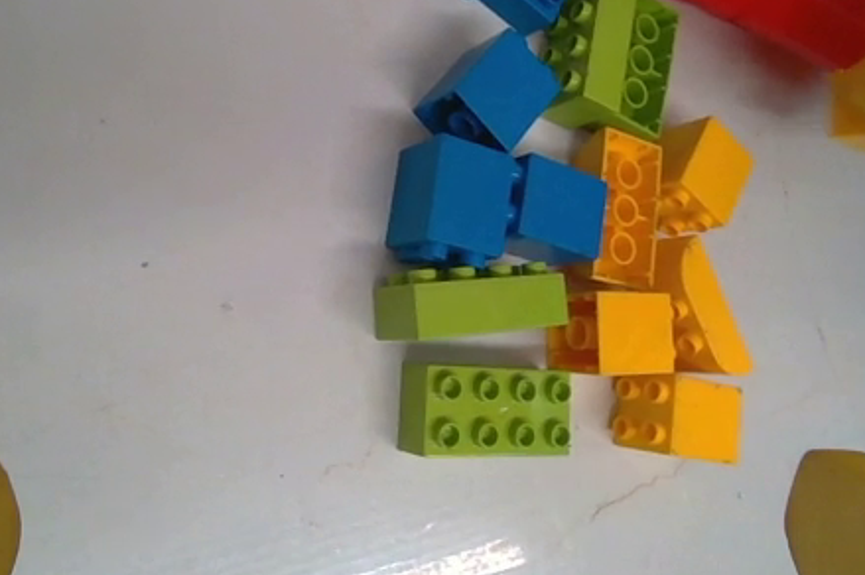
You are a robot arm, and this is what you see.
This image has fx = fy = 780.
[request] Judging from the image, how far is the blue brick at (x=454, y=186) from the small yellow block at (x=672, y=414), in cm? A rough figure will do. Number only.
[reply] 13
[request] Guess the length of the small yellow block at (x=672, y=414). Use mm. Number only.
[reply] 50
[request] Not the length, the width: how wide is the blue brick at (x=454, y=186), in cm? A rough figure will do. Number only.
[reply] 4
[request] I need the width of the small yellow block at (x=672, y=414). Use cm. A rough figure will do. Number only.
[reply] 3
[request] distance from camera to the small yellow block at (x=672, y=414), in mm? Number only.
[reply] 300
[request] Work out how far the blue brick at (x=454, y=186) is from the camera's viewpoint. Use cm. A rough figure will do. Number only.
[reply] 27
